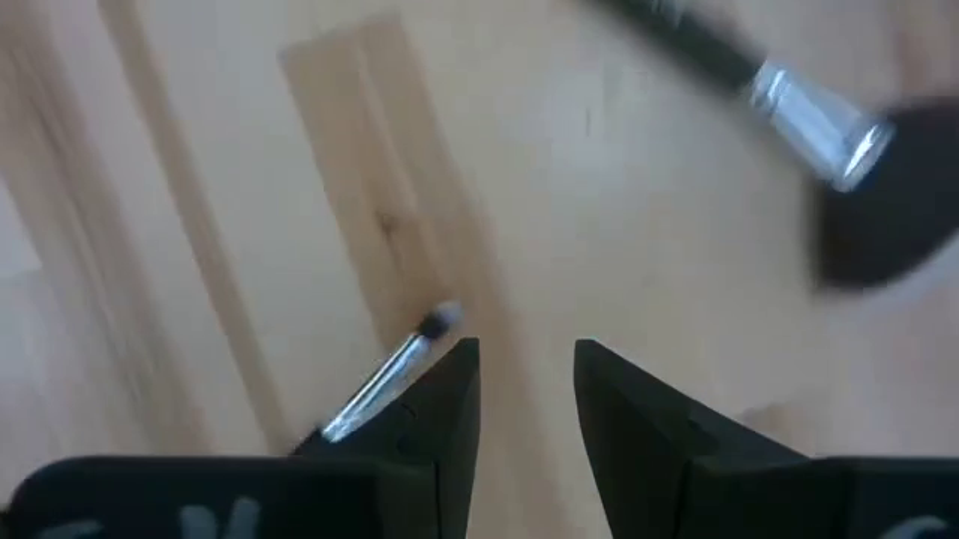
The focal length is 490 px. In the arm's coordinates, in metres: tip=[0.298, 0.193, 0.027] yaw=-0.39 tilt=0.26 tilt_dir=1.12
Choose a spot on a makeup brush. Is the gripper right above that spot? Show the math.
Makeup brush: pixel (880, 159)
Spot straight below the gripper: (513, 320)
Gap right in the image ≈ 0.113 m
Gap up in the image ≈ 0.050 m
Image right, in the arm's axes = (cos(yaw), sin(yaw)) = (cos(-0.39), sin(-0.39)) = (0.925, -0.380)
Image up, in the arm's axes = (-sin(yaw), cos(yaw)) = (0.380, 0.925)
Move = gap right · image right + gap up · image up = 0.113 · (0.925, -0.380) + 0.050 · (0.380, 0.925) = (0.124, 0.003) m
Goal = tip + move = (0.298, 0.193) + (0.124, 0.003) = (0.422, 0.196) m
Distance to move = √(0.124² + 0.003²) = 0.124 m
Lined up (within 0.02 m)? 0.124 ≥ 0.02, so no
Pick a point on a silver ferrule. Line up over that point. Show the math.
Silver ferrule: pixel (836, 136)
Spot straight below the gripper: (513, 320)
Gap right in the image ≈ 0.099 m
Gap up in the image ≈ 0.057 m
Image right, in the arm's axes = (cos(yaw), sin(yaw)) = (cos(-0.39), sin(-0.39)) = (0.925, -0.380)
Image up, in the arm's axes = (-sin(yaw), cos(yaw)) = (0.380, 0.925)
Move = gap right · image right + gap up · image up = 0.099 · (0.925, -0.380) + 0.057 · (0.380, 0.925) = (0.113, 0.015) m
Goal = tip + move = (0.298, 0.193) + (0.113, 0.015) = (0.411, 0.208) m
Distance to move = √(0.113² + 0.015²) = 0.114 m
Lined up to begin with (within 0.02 m)? 0.114 ≥ 0.02, so no
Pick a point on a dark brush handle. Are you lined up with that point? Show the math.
Dark brush handle: pixel (694, 39)
Spot straight below the gripper: (513, 320)
Gap right in the image ≈ 0.053 m
Gap up in the image ≈ 0.084 m
Image right, in the arm's axes = (cos(yaw), sin(yaw)) = (cos(-0.39), sin(-0.39)) = (0.925, -0.380)
Image up, in the arm's axes = (-sin(yaw), cos(yaw)) = (0.380, 0.925)
Move = gap right · image right + gap up · image up = 0.053 · (0.925, -0.380) + 0.084 · (0.380, 0.925) = (0.081, 0.058) m
Goal = tip + move = (0.298, 0.193) + (0.081, 0.058) = (0.379, 0.251) m
Distance to move = √(0.081² + 0.058²) = 0.100 m
Lined up (within 0.02 m)? 0.100 ≥ 0.02, so no
